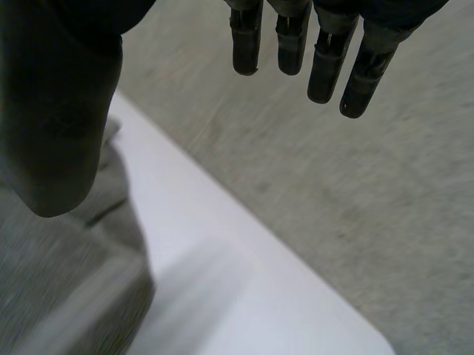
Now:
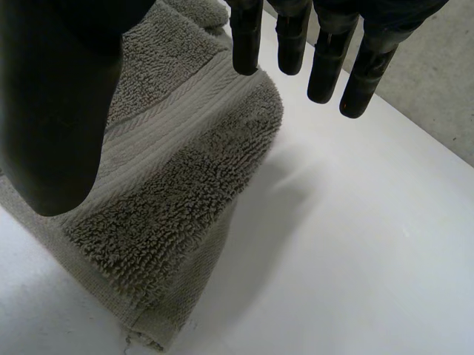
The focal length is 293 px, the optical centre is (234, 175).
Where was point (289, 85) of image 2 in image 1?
[178, 233]
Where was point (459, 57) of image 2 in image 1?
[307, 201]
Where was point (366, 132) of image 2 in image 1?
[236, 269]
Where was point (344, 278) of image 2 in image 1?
out of view
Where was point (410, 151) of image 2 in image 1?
[269, 280]
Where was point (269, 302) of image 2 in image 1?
out of view
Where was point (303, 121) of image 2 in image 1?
[182, 273]
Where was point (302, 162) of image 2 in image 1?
[172, 321]
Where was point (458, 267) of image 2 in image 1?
out of view
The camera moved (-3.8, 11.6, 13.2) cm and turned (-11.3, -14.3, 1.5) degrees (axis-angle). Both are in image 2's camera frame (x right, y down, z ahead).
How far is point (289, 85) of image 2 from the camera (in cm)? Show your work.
Same point in image 1: (178, 233)
Lens distortion: small
Corrected for the turn = (178, 233) rotated by (11.3, 14.3, -1.5) degrees = (253, 174)
Parallax in y = 174 - 85 = 89 px
Pixels from centre = 174 - 175 = -1 px
Depth = (focal length · move down - pixels from centre · move ahead) / parallax = (293 · 11.6 - (-1) · 13.2) / 89 = (3398.8 - (-13.2)) / 89 = 3412 / 89 = 38.3 cm
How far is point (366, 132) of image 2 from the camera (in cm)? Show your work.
Same point in image 1: (236, 269)
Lens distortion: small
Corrected for the turn = (236, 269) rotated by (11.3, 14.3, -1.5) degrees = (311, 209)
Parallax in y = 209 - 132 = 77 px
Pixels from centre = 209 - 175 = 34 px
Depth = (focal length · move down - pixels from centre · move ahead) / parallax = (293 · 11.6 - 34 · 13.2) / 77 = (3398.8 - 448.8) / 77 = 2950 / 77 = 38.3 cm
